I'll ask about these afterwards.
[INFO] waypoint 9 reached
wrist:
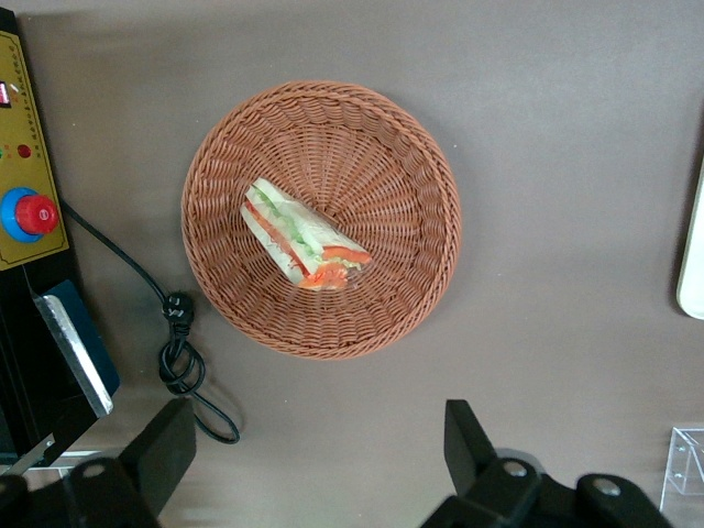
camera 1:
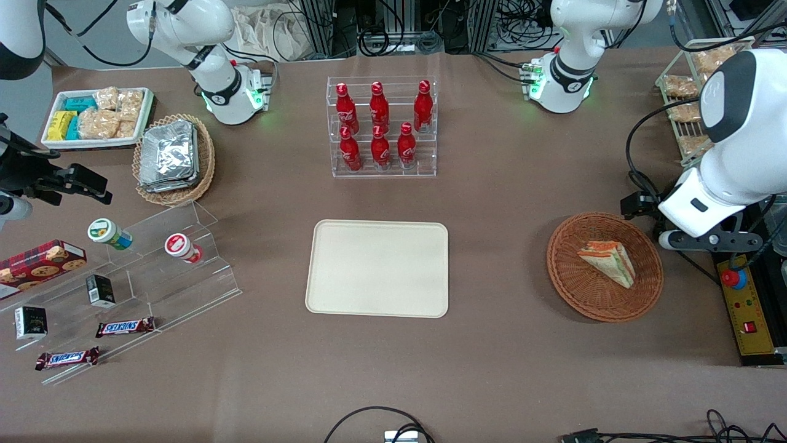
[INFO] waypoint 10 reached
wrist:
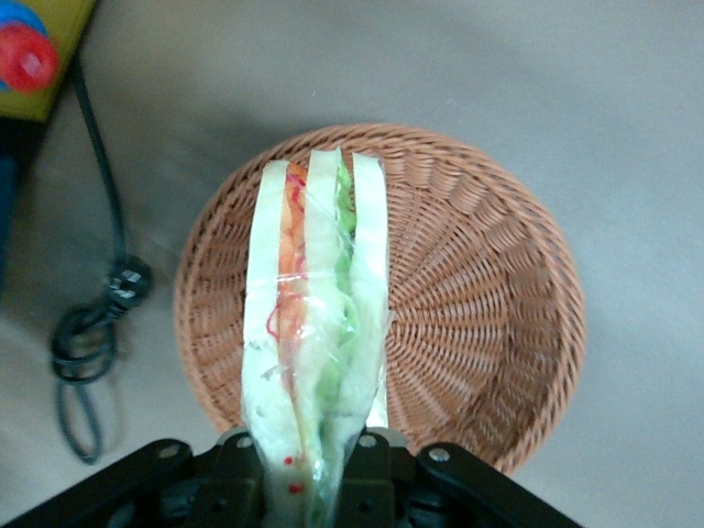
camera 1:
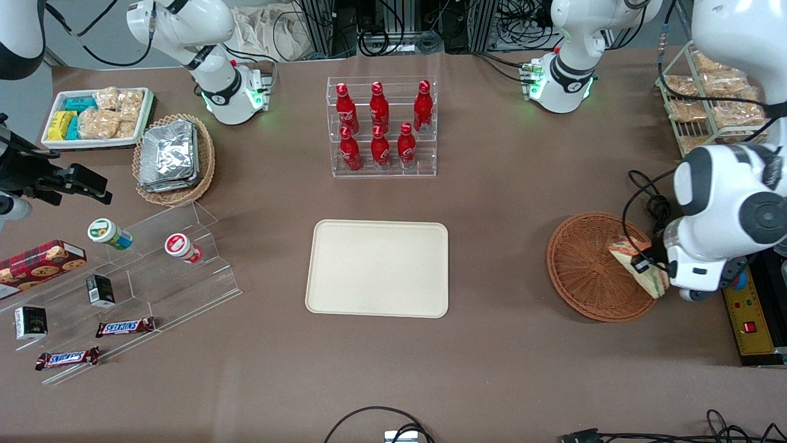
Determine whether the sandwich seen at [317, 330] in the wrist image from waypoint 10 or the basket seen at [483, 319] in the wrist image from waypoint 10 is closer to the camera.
the sandwich
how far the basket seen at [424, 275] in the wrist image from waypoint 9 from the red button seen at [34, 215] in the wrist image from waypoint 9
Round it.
16 inches
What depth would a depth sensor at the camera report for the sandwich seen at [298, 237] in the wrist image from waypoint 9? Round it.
16 inches
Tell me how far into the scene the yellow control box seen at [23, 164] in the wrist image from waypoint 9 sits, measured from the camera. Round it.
17 inches
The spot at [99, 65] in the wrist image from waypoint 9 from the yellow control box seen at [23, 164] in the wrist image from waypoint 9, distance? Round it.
5 inches
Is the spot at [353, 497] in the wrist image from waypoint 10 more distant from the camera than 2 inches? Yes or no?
yes
